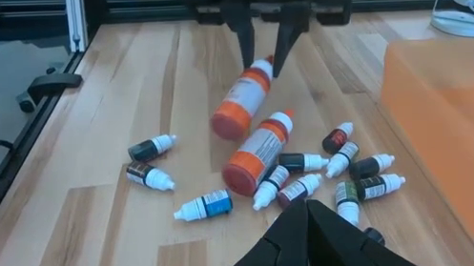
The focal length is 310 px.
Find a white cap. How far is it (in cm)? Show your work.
Position in the image: (347, 209)
Opposite edges: (338, 204), (358, 216)
Apparent size = sqrt((358 - 338)^2 + (216 - 204)^2) = 23 px
True size: about 1.8 cm
Distance from the camera = focal length * true size / apparent size = 310 * 1.8 / 23 = 24.3 cm
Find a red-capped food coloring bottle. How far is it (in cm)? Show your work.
Position in the image: (252, 160)
Opposite edges: (246, 140), (275, 159)
Apparent size = sqrt((275 - 246)^2 + (159 - 140)^2) = 35 px
True size: about 3.2 cm
Distance from the camera = focal length * true size / apparent size = 310 * 3.2 / 35 = 28.3 cm
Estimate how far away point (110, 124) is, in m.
0.358
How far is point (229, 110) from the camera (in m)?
0.284
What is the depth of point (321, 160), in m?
0.304
